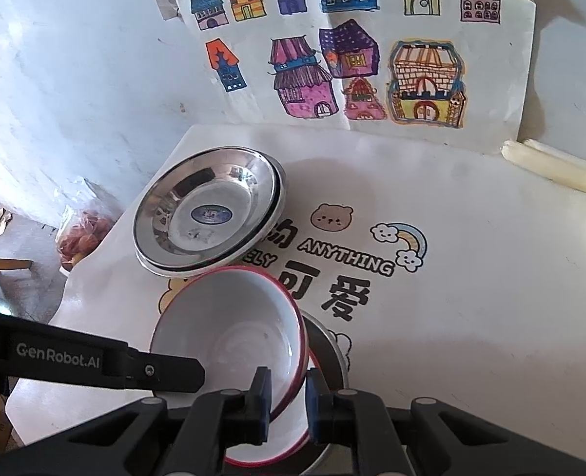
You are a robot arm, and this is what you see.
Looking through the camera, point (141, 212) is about 36.6 cm away.
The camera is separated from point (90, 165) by 83.7 cm.
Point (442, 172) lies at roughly 33.2 cm from the camera.
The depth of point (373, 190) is 34.0 cm.
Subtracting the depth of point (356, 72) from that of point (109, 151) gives 38.1 cm.
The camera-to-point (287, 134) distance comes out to 43.3 cm.
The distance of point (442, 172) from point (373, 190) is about 7.4 cm.
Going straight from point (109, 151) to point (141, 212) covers 47.2 cm.
